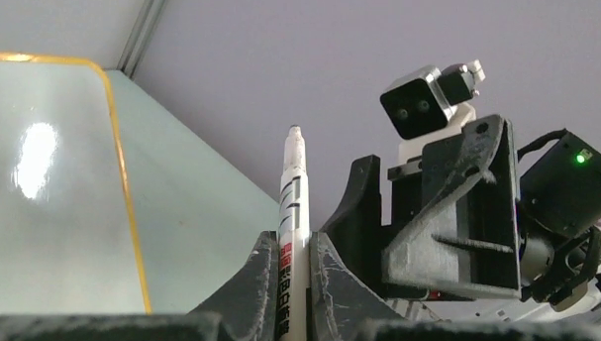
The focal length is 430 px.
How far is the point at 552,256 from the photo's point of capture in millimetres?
307

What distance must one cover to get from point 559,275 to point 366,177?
17.0 centimetres

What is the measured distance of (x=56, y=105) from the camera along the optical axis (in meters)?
0.345

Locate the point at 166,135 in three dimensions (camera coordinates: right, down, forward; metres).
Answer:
(-0.248, -0.064, 0.795)

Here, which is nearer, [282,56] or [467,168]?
[467,168]

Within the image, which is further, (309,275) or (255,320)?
(309,275)

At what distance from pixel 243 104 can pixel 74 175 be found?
1.754 feet

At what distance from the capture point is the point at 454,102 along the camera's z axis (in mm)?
295

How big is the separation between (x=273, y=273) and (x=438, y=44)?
69.7cm

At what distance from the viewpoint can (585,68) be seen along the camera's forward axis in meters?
0.649

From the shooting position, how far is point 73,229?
35.2cm

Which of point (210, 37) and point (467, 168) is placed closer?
point (467, 168)

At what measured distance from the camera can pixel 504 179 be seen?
0.229m

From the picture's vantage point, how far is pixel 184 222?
63.1 cm

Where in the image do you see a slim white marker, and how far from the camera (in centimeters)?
(294, 184), 14.9 centimeters

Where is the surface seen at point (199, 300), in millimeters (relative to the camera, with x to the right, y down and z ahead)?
(-127, 164, 530)

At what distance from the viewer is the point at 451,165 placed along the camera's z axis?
0.855 feet

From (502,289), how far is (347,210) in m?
0.104
